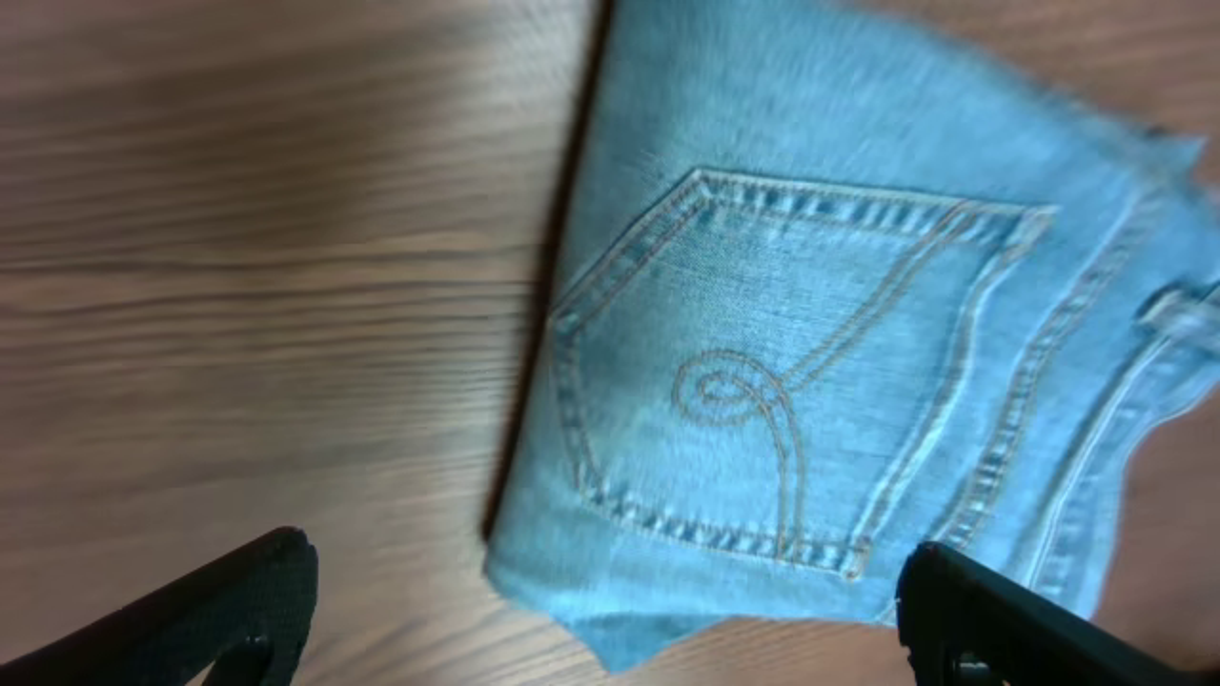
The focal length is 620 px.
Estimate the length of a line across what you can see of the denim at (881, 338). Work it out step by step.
Physical size ≈ 20.7 cm
Edges: (817, 617), (951, 40)
Size in pixels = √((951 - 817)² + (617 - 40)²) = 592 px
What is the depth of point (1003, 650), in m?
0.071
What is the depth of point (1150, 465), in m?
0.334
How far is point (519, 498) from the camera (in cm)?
21.9
